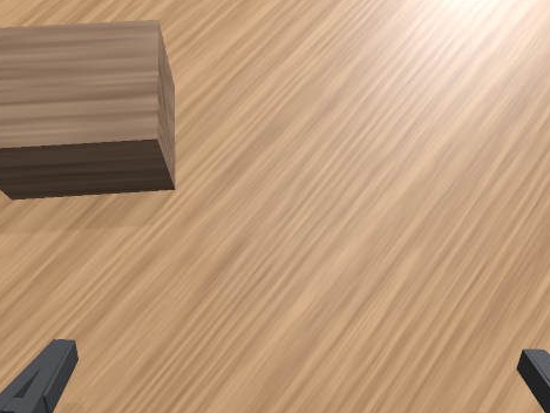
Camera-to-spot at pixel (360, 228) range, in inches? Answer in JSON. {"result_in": 6.2}
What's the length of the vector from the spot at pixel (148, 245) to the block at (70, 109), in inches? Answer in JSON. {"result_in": 1.8}
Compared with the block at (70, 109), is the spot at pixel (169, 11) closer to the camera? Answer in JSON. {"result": false}
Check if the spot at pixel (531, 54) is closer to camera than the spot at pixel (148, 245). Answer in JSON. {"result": false}
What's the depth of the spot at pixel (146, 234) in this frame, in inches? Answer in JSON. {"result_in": 6.0}
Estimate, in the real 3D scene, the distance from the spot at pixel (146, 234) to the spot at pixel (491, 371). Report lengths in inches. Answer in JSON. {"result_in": 4.4}
